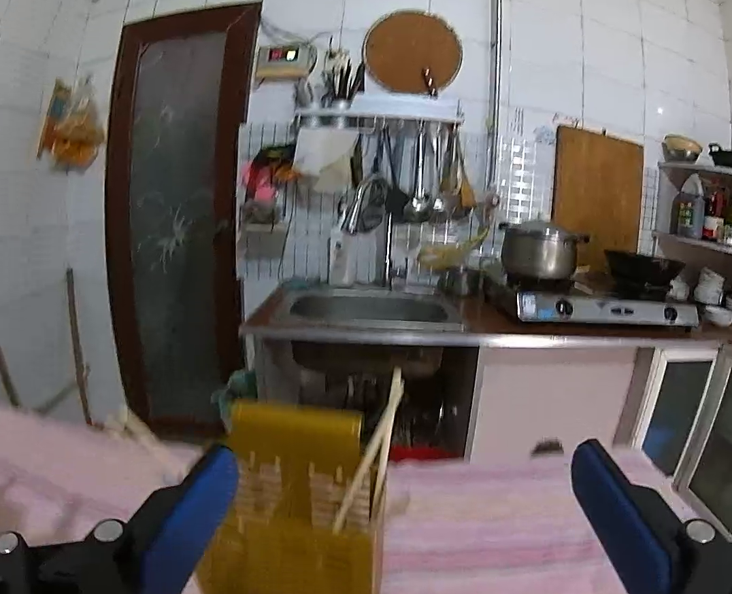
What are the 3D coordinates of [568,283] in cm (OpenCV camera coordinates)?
(63.7, -5.1, 121.6)

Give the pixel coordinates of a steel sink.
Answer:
(374,308)

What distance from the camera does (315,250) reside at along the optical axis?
1565mm

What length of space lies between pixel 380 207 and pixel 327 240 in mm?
254

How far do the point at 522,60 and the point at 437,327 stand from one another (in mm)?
1155

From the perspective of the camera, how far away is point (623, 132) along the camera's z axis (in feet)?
4.756

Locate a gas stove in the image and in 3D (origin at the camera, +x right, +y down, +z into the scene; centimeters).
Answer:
(599, 305), at (67.9, 1.8, 109.3)

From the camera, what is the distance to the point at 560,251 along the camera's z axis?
1.146 m

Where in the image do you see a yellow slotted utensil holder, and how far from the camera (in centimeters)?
(292, 556), 24.4 centimeters

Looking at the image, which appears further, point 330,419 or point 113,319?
point 113,319

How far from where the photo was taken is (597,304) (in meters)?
1.093

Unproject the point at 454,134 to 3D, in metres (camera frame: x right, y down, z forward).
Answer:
(0.309, -0.596, 1.419)

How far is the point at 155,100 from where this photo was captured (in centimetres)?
145.5

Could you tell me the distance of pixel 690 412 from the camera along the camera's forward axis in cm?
111.6

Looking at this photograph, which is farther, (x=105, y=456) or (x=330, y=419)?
(x=105, y=456)

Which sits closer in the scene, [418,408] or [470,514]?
[470,514]

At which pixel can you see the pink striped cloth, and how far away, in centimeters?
(503, 590), 29.3 centimeters

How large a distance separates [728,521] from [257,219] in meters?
2.008

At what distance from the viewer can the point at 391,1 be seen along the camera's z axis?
4.418ft

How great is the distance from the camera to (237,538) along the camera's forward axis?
0.249 meters

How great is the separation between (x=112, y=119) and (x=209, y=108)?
0.482 m
